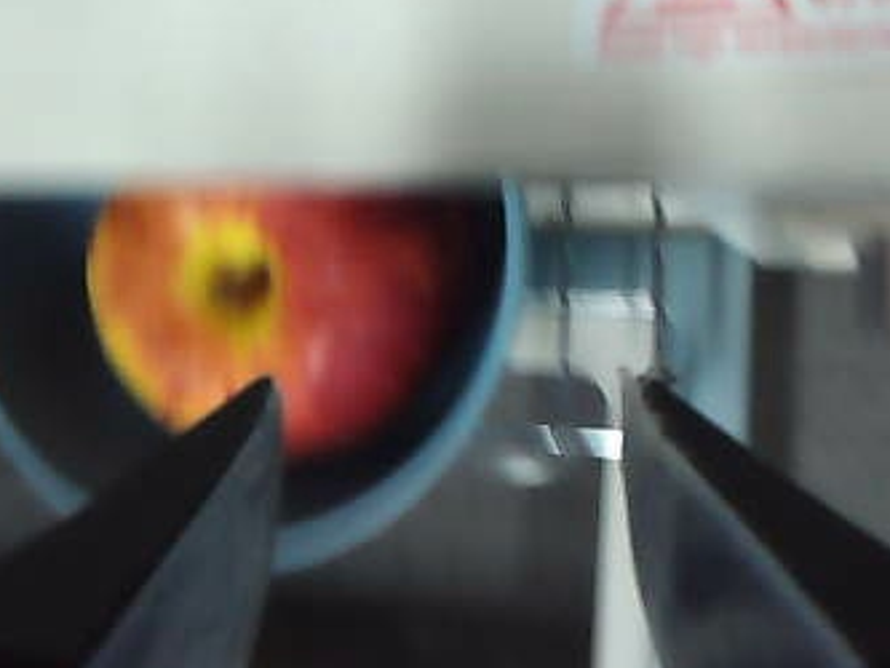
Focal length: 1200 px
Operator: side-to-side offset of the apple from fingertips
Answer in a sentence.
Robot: Compared with the fingertips, the apple sits off to the side by 2.4 centimeters to the left.
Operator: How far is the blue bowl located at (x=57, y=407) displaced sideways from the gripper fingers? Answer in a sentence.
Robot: The left/right gap between the gripper fingers and the blue bowl measures 7.8 centimeters to the left.
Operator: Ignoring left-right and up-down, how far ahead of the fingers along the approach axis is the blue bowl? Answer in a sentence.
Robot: In the pointing direction, the distance still to close between the jaws and the blue bowl is 8.7 centimeters.
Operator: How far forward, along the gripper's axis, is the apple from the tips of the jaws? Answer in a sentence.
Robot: Moving straight along its axis, the tool tip reaches the level of the apple after 7.3 centimeters.
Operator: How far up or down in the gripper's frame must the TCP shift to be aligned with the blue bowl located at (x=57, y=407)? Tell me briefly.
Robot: It's 5.4 centimeters down.
